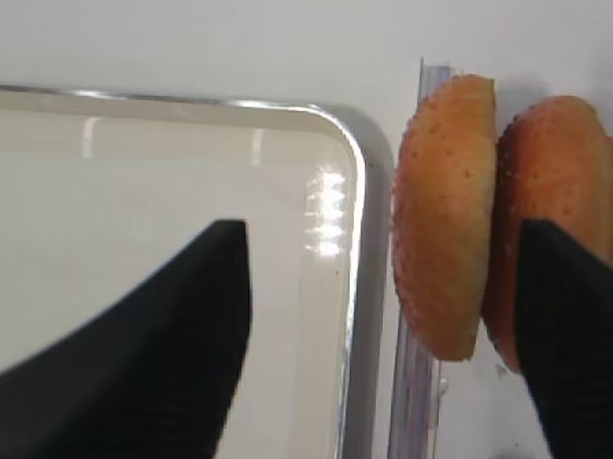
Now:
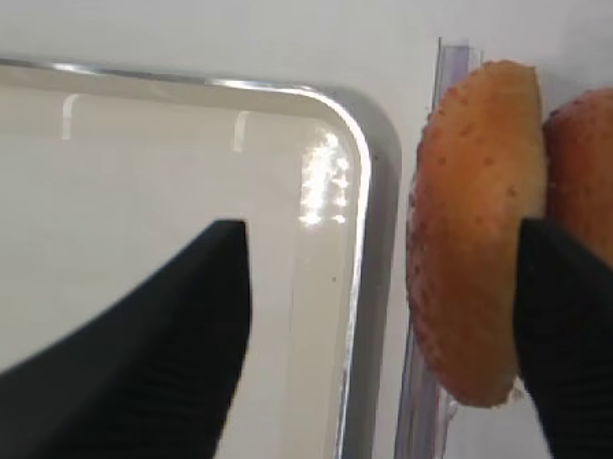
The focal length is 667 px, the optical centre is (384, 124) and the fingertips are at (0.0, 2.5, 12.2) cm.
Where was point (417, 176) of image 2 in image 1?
[397, 169]
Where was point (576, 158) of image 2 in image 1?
[527, 150]
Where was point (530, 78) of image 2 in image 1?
[487, 87]
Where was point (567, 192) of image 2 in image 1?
[519, 178]
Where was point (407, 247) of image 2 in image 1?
[391, 229]
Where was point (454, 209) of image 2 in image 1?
[423, 190]
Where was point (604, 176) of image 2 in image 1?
[547, 163]
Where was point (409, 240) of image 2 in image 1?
[391, 222]
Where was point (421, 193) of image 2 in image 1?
[399, 182]
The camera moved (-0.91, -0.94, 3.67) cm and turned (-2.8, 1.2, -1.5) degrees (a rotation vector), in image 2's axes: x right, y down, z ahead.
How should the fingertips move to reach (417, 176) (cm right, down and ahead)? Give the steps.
Same point in image 1: (397, 169)
Lens distortion: small
Without the rotation = (397, 169) rotated by (2.8, -1.2, 1.5) degrees = (382, 136)
Disparity in y = 136 - 176 = -40 px
Pixels from centre = 136 - 124 = 12 px
Depth = (focal length · move down - pixels from centre · move ahead) / disparity = (667 · (-0.94) - 12 · 3.67) / (-40) = (-626.98 - 44.04) / (-40) = -671.02 / (-40) = 16.8 cm
Right of the camera = (x - centre x) · depth / focal length = (417 - 384) · 16.8 / 667 = 0.8 cm
Down from the camera = (y - centre y) · depth / focal length = (176 - 124) · 16.8 / 667 = 1.3 cm
Offset = (right, down, depth) - fingertips = (0.8, 1.3, 16.8) - (0.0, 2.5, 12.2) = (0.8, -1.2, 4.6) cm
Between the fingers? no
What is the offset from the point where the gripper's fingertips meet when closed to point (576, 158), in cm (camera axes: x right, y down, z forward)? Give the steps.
Same point in image 1: (527, 150)
Lens distortion: small
Without the rotation = (527, 150) rotated by (2.8, -1.2, 1.5) degrees = (512, 121)
Disparity in x = 512 - 576 = -64 px
Pixels from centre = 512 - 384 = 128 px
Depth = (focal length · move right - pixels from centre · move ahead) / disparity = (667 · (-0.91) - 128 · 3.67) / (-64) = (-606.97 - 469.76) / (-64) = -1076.73 / (-64) = 16.8 cm
Right of the camera = (x - centre x) · depth / focal length = (576 - 384) · 16.8 / 667 = 4.8 cm
Down from the camera = (y - centre y) · depth / focal length = (158 - 124) · 16.8 / 667 = 0.9 cm
Offset = (right, down, depth) - fingertips = (4.8, 0.9, 16.8) - (0.0, 2.5, 12.2) = (4.8, -1.6, 4.6) cm
Between the fingers? no
